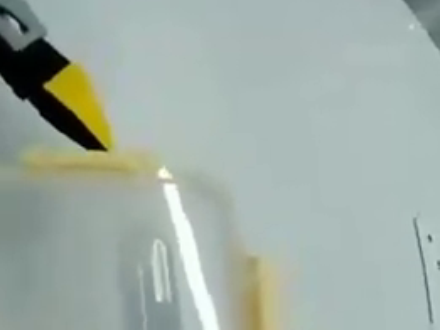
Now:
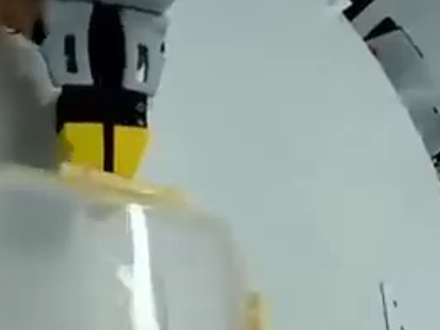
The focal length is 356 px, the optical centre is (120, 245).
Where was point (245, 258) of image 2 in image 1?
[252, 218]
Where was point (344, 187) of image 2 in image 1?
[362, 123]
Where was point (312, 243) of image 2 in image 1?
[329, 190]
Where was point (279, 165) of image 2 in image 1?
[284, 109]
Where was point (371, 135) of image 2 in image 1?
[387, 62]
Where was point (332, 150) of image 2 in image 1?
[345, 84]
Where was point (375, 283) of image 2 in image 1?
[403, 226]
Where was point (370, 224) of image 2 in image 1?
[393, 161]
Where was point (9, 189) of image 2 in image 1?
out of view
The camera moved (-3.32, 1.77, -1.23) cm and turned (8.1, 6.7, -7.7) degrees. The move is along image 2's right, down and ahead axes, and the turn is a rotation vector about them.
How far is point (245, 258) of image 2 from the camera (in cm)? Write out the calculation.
Same point in image 1: (252, 218)
Lens distortion: too large to triangulate
Depth by eye ~ 27.9 cm
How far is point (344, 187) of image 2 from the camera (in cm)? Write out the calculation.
Same point in image 1: (362, 123)
Lens distortion: too large to triangulate
Depth by eye ~ 39.7 cm
